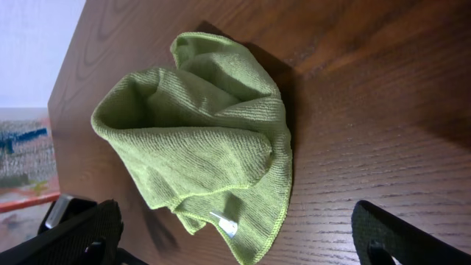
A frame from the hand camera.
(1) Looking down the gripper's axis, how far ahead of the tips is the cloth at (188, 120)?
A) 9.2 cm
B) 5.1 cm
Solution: A
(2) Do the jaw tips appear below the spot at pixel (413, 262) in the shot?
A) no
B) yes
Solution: A
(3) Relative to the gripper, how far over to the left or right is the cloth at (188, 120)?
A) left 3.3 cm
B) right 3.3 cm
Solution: A
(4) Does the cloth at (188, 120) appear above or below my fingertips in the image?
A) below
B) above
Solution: B
